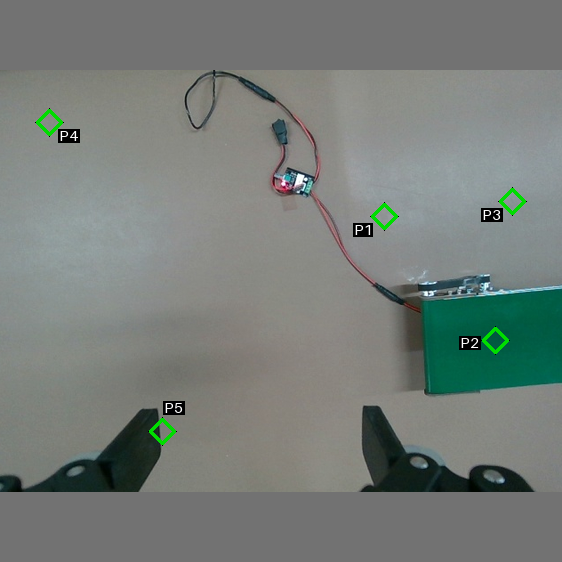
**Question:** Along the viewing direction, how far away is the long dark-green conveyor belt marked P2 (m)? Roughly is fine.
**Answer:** 0.52 meters

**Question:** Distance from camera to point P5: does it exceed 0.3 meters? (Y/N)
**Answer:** Y

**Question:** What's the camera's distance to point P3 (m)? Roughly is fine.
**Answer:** 0.56 meters

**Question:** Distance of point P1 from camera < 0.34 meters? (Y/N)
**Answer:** N

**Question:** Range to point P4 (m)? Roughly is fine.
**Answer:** 0.58 meters

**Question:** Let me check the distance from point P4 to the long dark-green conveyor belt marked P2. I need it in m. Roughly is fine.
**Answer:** 0.80 meters

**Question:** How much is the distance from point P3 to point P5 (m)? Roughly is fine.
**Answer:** 0.73 meters

